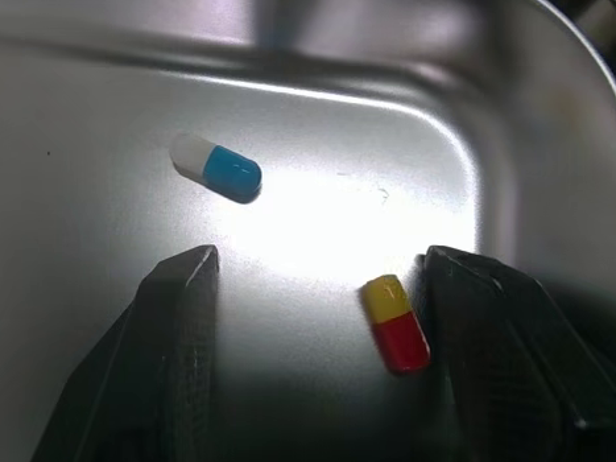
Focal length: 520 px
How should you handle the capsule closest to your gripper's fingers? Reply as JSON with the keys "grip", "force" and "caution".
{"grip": "pinch it across its narrow sides with the fingertips", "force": "very light", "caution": "squeezing too hard could crush or dent it, and it may roll or slip on the smooth surface"}
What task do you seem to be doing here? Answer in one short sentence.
I seem to be picking up or placing small capsules with my gripper.
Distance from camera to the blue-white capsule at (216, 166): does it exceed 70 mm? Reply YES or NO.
YES
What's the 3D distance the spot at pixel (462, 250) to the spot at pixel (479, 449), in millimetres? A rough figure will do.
37 mm
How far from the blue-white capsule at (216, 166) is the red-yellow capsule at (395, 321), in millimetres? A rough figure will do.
45 mm
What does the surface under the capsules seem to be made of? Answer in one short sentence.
It seems to be made of smooth, shiny metal, probably stainless steel.
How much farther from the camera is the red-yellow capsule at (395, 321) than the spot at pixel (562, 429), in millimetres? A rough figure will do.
37 mm
